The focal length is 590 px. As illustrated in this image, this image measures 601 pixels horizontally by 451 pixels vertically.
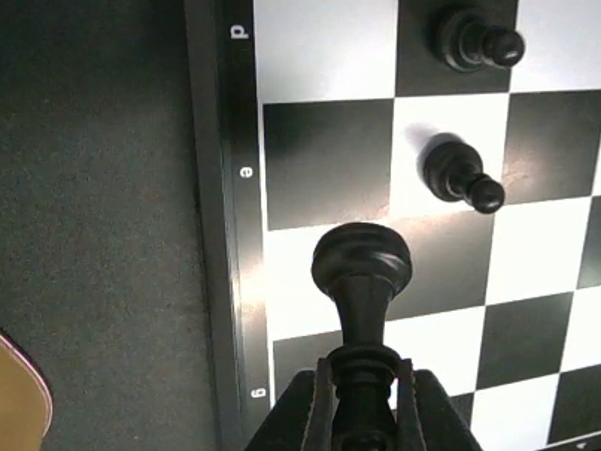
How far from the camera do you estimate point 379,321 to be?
0.106 meters

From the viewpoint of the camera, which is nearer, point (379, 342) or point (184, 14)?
point (379, 342)

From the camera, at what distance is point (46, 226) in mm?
150

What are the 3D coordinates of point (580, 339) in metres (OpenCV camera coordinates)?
(0.091, 0.037, 0.184)

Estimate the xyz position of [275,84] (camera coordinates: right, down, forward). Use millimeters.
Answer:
(-5, -31, 131)

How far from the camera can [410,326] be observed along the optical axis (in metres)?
0.166

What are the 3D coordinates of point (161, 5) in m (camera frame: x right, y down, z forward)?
(-0.031, -0.050, 0.135)

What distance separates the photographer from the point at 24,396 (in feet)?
0.505

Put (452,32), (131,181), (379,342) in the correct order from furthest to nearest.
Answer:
(131,181), (452,32), (379,342)

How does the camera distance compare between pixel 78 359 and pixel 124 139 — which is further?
pixel 78 359

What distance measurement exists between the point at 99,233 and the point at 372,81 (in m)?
0.078

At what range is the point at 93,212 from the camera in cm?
15.1

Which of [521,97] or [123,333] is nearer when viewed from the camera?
[521,97]

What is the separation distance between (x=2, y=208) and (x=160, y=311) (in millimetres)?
47

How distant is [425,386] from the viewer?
3.19 inches

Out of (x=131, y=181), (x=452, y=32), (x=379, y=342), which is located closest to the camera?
(x=379, y=342)

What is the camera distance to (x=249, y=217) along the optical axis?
142 millimetres

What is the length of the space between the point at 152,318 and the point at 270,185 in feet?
0.178

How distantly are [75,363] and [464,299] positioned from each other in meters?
0.109

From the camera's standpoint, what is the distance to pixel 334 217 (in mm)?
147

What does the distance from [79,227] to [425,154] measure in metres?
0.088

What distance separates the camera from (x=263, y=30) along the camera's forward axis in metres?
0.126

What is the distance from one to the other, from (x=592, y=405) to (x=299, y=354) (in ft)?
0.368
